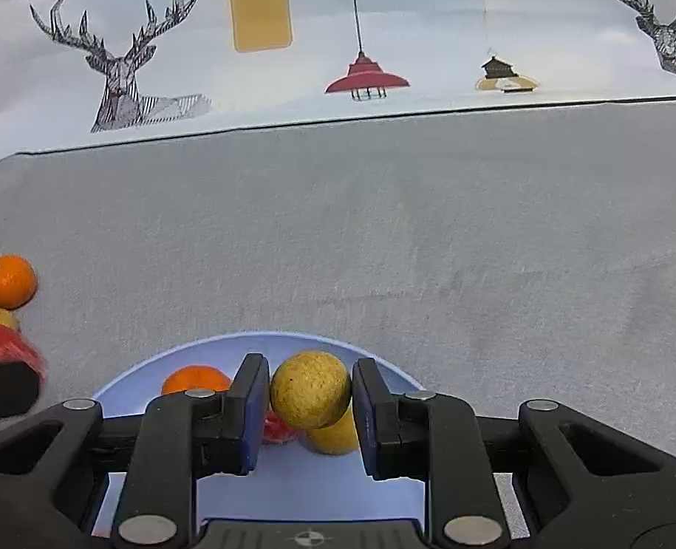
Q1. I'd like to know which is nearer the camera: the spot at (674, 117) or the spot at (199, 402). Reply in plain English.
A1. The spot at (199, 402).

Q2. Check whether the spot at (510, 114) lies at a greater depth than the spot at (89, 330). Return a boolean.
A2. true

Q3. How do the spot at (541, 354) and the spot at (509, 15) compare, which is closer to the camera? Reply in plain English.
A3. Should be the spot at (541, 354).

Q4. Depth to the spot at (377, 226), please. Report lengths in mm. Reply in plain English.
A4. Looks like 371 millimeters.

